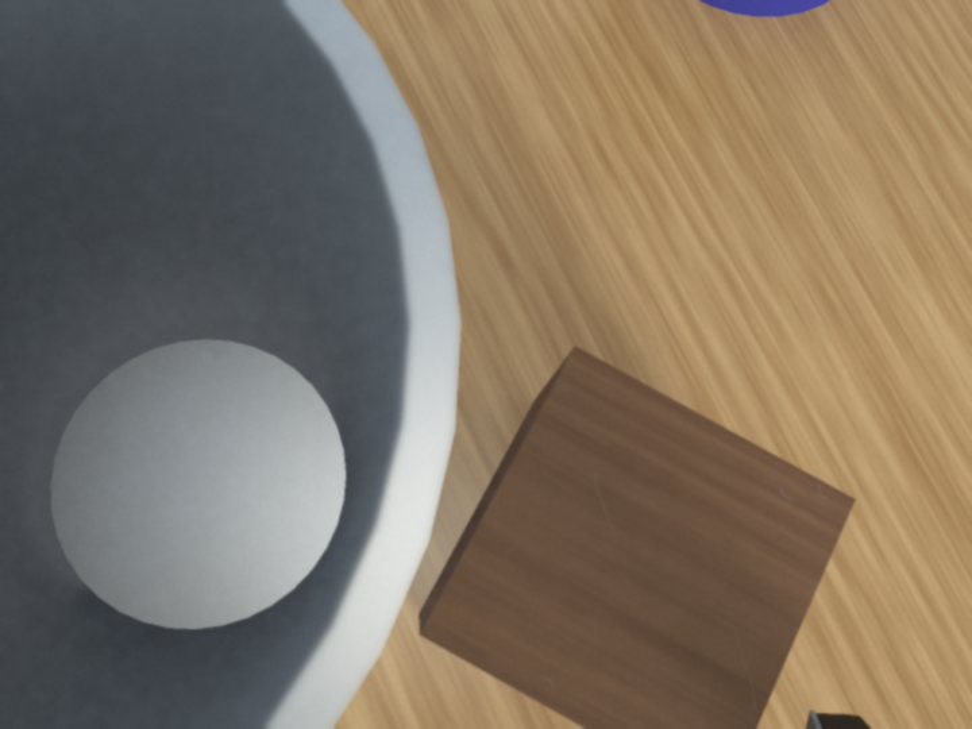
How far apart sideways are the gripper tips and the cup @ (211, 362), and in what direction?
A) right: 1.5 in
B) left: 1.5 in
B) left: 1.5 in
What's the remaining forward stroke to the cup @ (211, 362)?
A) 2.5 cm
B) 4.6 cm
B) 4.6 cm
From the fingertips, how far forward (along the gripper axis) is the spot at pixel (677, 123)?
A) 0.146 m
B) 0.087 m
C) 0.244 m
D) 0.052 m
B) 0.087 m
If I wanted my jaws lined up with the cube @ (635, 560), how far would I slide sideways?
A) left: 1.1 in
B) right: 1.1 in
B) right: 1.1 in
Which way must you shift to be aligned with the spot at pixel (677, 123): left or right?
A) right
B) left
A) right
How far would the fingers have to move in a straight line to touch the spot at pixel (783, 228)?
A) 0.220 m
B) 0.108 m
B) 0.108 m
